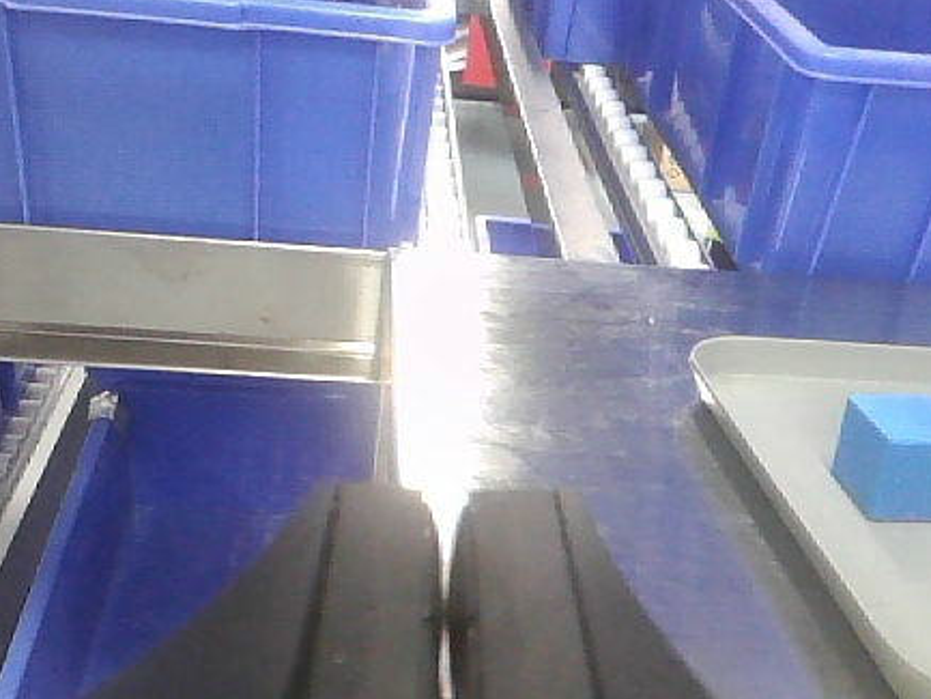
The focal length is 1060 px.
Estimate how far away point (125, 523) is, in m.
1.180
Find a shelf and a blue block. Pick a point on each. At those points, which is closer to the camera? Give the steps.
Shelf: at (82, 280), depth ≈ 63.7 cm
Blue block: at (908, 454), depth ≈ 38.3 cm
Compare the depths: 38.3 < 63.7
Closer to the camera: blue block
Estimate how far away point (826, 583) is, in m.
0.359
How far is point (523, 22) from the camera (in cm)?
103.8
